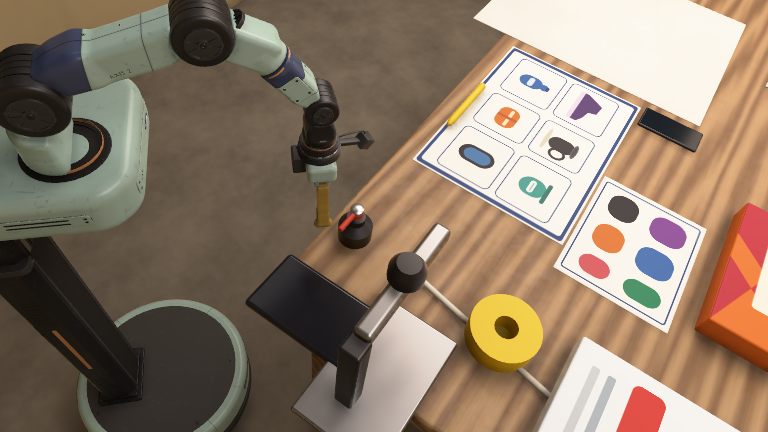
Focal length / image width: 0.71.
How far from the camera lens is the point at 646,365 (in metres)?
1.00

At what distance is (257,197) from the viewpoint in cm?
203.1

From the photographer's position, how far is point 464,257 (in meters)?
1.09

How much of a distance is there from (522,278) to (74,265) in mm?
1477

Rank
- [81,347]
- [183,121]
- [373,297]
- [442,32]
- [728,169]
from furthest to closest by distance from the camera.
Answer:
[442,32] > [183,121] > [728,169] > [81,347] > [373,297]

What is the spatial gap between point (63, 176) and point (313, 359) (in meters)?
0.71

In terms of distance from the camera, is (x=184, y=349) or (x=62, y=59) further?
(x=184, y=349)

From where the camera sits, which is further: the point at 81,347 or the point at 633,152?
the point at 633,152

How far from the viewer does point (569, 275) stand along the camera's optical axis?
1092 millimetres

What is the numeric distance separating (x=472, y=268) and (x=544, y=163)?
0.34m

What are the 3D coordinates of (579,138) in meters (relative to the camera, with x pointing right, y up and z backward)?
(0.469, 0.186, -1.317)

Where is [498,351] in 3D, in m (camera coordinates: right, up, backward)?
(0.195, -0.231, -0.937)

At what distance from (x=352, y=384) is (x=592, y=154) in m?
0.83

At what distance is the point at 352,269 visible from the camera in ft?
3.46

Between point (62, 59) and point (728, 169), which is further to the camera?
point (728, 169)

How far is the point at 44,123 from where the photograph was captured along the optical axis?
2.155 feet

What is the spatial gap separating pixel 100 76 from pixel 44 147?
0.12 metres

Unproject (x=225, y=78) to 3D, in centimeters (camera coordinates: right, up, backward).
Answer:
(-68.4, 59.3, -237.1)

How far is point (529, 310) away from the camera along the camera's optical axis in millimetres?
988

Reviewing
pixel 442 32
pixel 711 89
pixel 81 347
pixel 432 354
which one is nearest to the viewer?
pixel 432 354

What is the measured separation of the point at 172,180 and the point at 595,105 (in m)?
1.48

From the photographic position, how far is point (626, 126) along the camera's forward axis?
53.45 inches

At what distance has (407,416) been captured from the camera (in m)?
0.89
